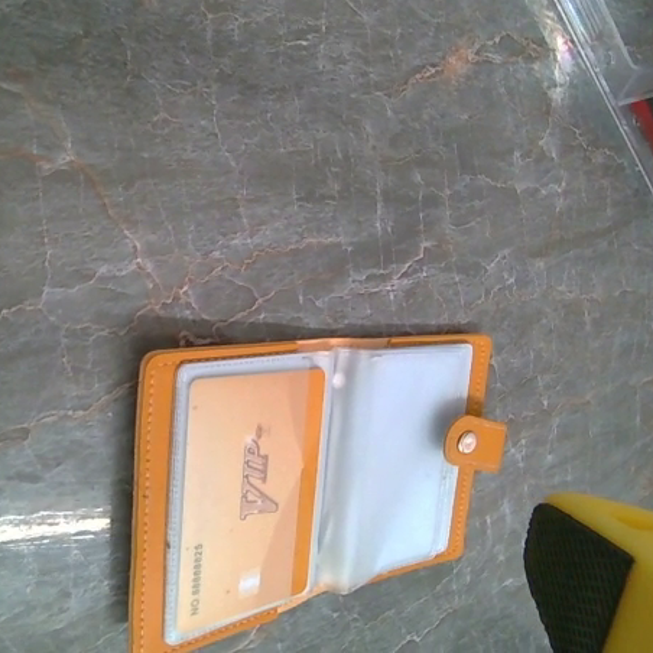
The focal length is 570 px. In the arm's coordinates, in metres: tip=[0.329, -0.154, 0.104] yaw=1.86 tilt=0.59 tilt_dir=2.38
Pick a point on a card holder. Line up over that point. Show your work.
Card holder: at (305, 468)
Going straight down, the gripper lands at: (99, 378)
Gap right in the image ≈ 0.068 m
Gap up in the image ≈ -0.041 m
Image right, in the arm's axes = (cos(yaw), sin(yaw)) = (cos(1.86), sin(1.86)) = (-0.285, 0.958)
Image up, in the arm's axes = (-sin(yaw), cos(yaw)) = (-0.958, -0.285)
Move = gap right × image right + gap up × image up = 0.068 × (-0.285, 0.958) + (-0.041) × (-0.958, -0.285) = (0.020, 0.077) m
Goal = tip + move = (0.329, -0.154) + (0.020, 0.077) = (0.349, -0.077) m
Distance to move = √(0.020² + 0.077²) = 0.080 m
Lined up before the move (within 0.02 m)? 0.080 ≥ 0.02, so no
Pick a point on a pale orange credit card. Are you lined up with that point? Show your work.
Pale orange credit card: at (252, 422)
Going straight down, the gripper lands at: (99, 378)
Gap right in the image ≈ 0.046 m
Gap up in the image ≈ -0.019 m
Image right, in the arm's axes = (cos(yaw), sin(yaw)) = (cos(1.86), sin(1.86)) = (-0.285, 0.958)
Image up, in the arm's axes = (-sin(yaw), cos(yaw)) = (-0.958, -0.285)
Move = gap right × image right + gap up × image up = 0.046 × (-0.285, 0.958) + (-0.019) × (-0.958, -0.285) = (0.005, 0.049) m
Goal = tip + move = (0.329, -0.154) + (0.005, 0.049) = (0.334, -0.105) m
Distance to move = √(0.005² + 0.049²) = 0.049 m
Lined up (within 0.02 m)? 0.049 ≥ 0.02, so no
